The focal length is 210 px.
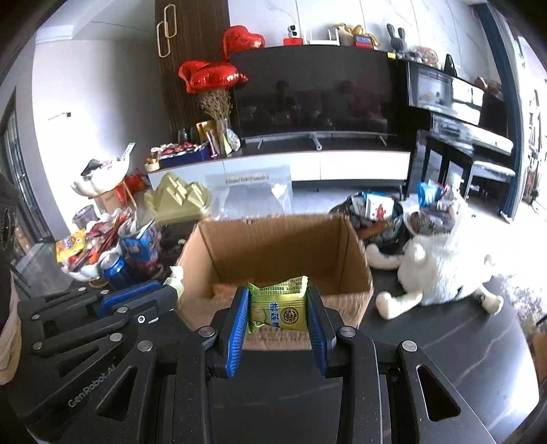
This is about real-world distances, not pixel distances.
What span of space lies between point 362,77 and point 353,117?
341 mm

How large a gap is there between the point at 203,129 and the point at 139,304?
163.1cm

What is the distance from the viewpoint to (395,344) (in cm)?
26.7

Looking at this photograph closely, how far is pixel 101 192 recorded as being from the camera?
15.60 inches

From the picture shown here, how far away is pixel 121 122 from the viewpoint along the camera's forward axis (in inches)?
76.41

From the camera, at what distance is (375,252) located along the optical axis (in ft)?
1.313

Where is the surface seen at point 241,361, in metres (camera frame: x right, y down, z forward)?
(-0.054, 0.197, 0.282)

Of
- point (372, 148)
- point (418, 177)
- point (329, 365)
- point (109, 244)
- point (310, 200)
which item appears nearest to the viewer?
point (329, 365)

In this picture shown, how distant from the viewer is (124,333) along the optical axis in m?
0.077

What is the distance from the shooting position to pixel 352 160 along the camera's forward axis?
1.257 metres

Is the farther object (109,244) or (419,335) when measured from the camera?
(109,244)

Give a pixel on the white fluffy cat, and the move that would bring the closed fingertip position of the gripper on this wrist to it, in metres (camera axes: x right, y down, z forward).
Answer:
(441, 270), offset (0.273, 0.022, 0.139)

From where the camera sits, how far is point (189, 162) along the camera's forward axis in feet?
4.362

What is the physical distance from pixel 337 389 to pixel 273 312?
0.754ft

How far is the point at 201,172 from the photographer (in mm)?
1362

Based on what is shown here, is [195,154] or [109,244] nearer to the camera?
[109,244]

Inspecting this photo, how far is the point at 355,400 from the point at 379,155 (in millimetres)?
1464

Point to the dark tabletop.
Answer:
(444, 359)

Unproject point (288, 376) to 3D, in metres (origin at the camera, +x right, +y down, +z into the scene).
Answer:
(0.016, 0.206, 0.257)
